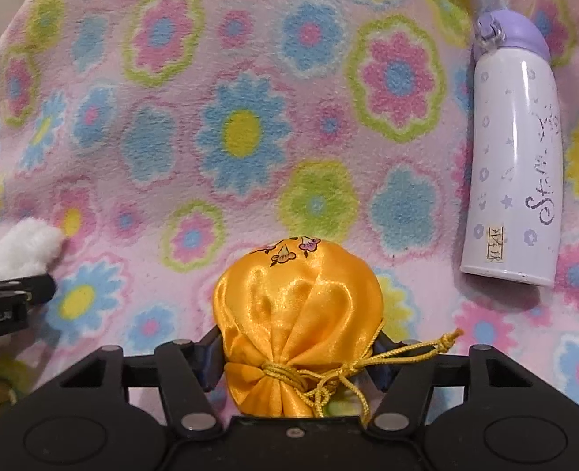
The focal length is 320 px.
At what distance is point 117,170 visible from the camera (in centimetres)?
21.5

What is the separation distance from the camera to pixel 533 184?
0.481ft

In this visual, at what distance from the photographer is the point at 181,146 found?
209 mm

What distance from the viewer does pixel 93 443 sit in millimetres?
43

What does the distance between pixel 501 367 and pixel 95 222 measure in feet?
0.85

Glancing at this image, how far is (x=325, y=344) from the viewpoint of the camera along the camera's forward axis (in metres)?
0.10

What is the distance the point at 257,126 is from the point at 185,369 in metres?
0.16

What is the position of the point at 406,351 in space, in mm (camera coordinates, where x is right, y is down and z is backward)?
(36, 36, -94)

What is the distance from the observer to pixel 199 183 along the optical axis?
21.4 cm

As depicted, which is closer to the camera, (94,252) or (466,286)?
(466,286)

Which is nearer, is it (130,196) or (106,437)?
(106,437)

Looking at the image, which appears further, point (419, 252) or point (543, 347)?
point (419, 252)

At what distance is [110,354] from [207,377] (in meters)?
0.04

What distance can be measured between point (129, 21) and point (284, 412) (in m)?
0.27

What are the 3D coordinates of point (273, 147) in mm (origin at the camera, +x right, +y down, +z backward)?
(-10, -55, -203)

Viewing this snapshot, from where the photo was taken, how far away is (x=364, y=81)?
0.19 meters

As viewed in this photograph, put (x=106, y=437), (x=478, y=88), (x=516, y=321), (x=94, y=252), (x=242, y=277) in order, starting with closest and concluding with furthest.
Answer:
(x=106, y=437) → (x=242, y=277) → (x=516, y=321) → (x=478, y=88) → (x=94, y=252)

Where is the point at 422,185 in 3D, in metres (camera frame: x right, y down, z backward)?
(0.084, -0.032, -0.196)

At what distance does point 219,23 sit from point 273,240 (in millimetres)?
153

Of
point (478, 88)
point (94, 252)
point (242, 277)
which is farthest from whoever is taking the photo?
point (94, 252)

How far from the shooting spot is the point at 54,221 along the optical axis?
224 millimetres

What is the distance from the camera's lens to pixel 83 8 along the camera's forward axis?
187 millimetres

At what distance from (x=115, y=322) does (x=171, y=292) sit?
4.0cm
